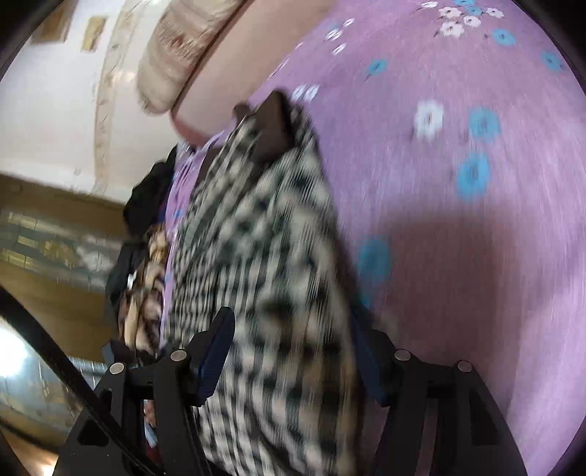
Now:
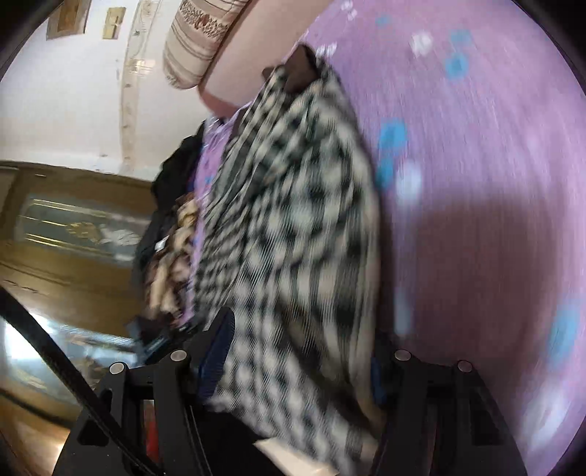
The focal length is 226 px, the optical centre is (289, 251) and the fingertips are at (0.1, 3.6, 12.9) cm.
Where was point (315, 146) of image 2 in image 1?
[285, 237]
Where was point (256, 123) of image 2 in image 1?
[221, 190]
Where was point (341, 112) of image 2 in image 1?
[316, 210]
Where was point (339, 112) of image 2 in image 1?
[313, 209]
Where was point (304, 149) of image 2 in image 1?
[272, 238]
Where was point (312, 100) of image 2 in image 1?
[282, 180]
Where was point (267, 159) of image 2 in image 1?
[232, 242]
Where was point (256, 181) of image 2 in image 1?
[221, 261]
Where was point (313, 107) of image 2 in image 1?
[282, 193]
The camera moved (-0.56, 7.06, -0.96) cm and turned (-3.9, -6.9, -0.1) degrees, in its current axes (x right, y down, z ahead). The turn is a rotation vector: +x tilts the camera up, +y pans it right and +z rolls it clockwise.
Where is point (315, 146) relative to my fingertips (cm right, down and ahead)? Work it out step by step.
In image 1: (285, 237)
Lens distortion: too large to triangulate
Estimated depth ≈ 17.0 cm
Right of the camera ≈ 2.1 cm
Down from the camera ≈ -8.6 cm
Offset = (right, down, depth) - fingertips = (2.1, -8.6, 17.0) - (0.1, 3.6, 12.9) = (2.0, -12.2, 4.1) cm
Would closing now pinch that exact spot? no
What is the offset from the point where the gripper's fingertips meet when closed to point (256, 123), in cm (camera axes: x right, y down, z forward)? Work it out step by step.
In image 1: (221, 190)
Lens distortion: too large to triangulate
Estimated depth ≈ 23.8 cm
Right of the camera ≈ -3.9 cm
Down from the camera ≈ -15.5 cm
Offset = (right, down, depth) - fingertips = (-3.9, -15.5, 23.8) - (0.1, 3.6, 12.9) = (-4.0, -19.1, 10.9) cm
Would closing now pinch that exact spot? no
